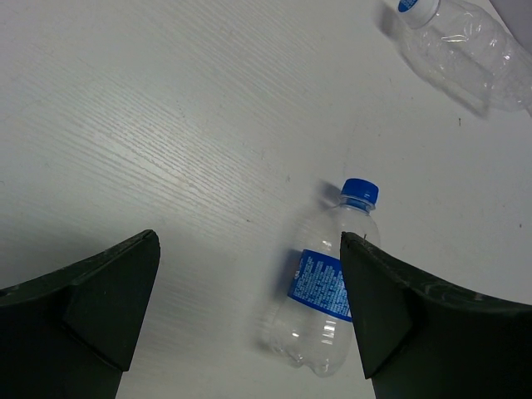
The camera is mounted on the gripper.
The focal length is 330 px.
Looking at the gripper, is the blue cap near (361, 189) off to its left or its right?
Right

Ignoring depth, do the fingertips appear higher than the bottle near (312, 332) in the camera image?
Yes

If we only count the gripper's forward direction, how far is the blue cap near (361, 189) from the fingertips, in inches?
Around 3.8 inches

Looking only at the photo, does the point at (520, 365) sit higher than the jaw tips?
No

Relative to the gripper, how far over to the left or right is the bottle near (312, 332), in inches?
Right by 1.8 inches

